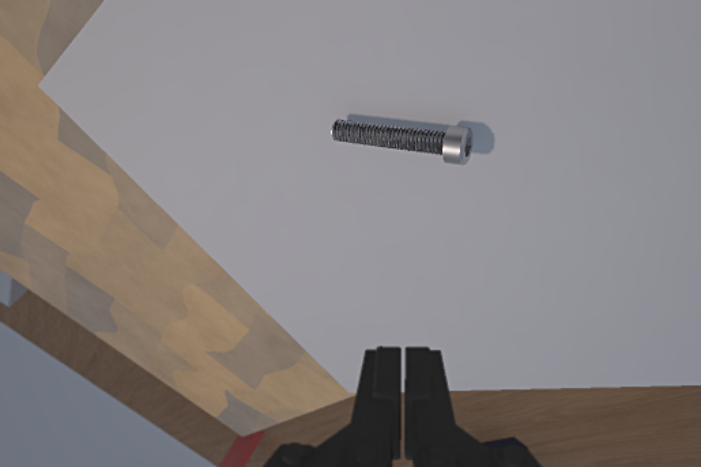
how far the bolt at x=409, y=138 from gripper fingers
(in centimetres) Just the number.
16.0
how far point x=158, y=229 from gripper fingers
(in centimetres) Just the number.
39.3
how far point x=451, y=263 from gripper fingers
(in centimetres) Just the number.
21.2
